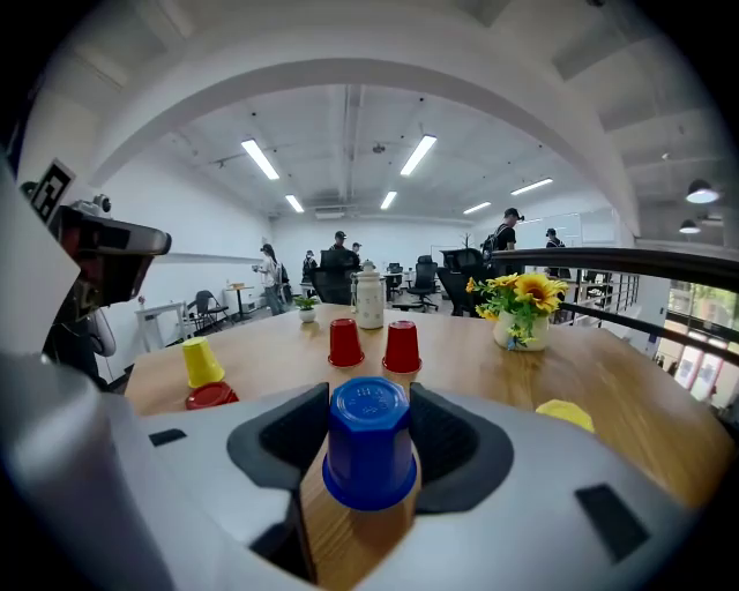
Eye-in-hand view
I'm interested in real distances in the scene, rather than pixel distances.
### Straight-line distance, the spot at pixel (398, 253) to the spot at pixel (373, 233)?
around 3.5 feet

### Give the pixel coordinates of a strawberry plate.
strawberry plate not found

